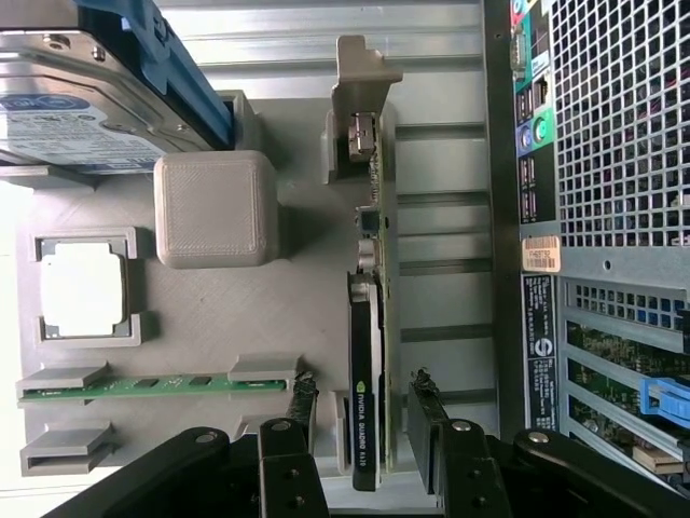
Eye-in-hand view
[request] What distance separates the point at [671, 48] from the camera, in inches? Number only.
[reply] 5.1
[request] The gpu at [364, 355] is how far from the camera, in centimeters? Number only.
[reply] 17.1
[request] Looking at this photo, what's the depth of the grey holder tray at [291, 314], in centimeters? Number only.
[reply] 24.5
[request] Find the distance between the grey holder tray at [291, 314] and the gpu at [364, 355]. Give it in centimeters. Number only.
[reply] 8.3
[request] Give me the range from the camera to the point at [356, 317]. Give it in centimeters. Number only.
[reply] 17.1
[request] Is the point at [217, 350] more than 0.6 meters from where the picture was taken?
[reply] no
